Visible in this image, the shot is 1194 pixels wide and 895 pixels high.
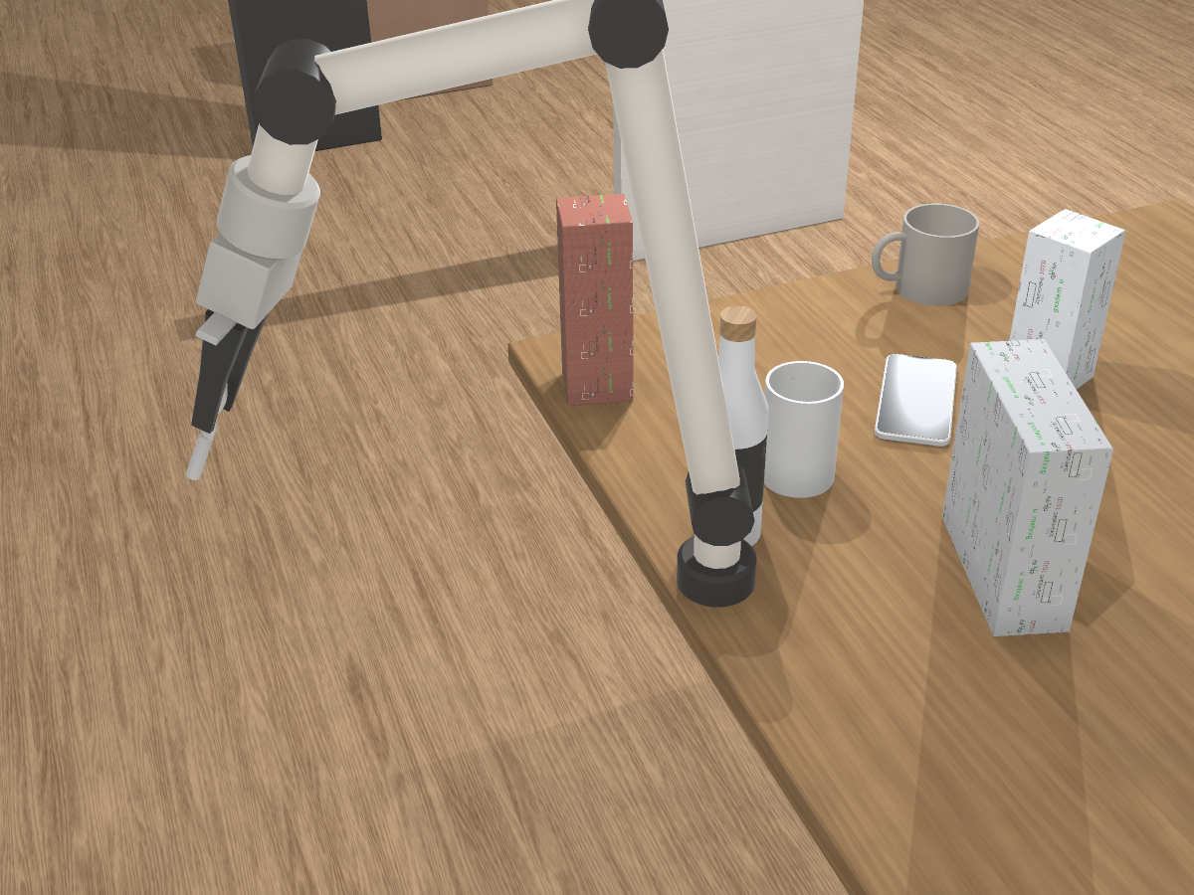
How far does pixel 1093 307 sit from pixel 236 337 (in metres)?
0.862

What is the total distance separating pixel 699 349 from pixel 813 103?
2.079 metres

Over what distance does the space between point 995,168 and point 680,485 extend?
92.39 inches

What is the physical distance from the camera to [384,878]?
179.3cm

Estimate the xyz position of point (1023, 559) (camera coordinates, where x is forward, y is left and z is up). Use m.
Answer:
(1.152, -0.344, -0.090)

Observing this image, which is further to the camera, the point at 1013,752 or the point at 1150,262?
the point at 1150,262

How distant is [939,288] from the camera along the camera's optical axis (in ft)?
5.357

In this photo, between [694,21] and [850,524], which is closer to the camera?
[850,524]

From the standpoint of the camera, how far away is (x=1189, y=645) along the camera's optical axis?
1.190 meters

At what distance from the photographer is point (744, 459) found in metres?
1.238

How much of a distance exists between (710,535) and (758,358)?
415 millimetres

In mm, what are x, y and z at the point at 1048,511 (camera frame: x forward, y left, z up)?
(1125, -355, -51)

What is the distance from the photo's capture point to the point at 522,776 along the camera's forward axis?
192.5cm

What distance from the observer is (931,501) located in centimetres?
135.2

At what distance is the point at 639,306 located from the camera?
2931 millimetres

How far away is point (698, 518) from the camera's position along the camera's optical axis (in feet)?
3.875

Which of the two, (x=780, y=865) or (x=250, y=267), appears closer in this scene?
(x=250, y=267)

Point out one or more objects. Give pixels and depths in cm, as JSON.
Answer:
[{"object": "box", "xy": [596, 297], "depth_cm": 141.9}, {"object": "mug", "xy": [802, 428], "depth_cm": 131.3}]
